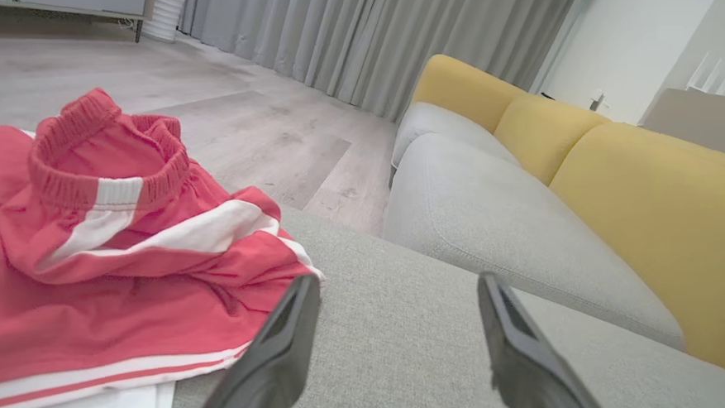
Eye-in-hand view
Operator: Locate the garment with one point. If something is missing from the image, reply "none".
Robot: 32,269
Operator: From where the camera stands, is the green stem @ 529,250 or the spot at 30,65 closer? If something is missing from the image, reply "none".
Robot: none
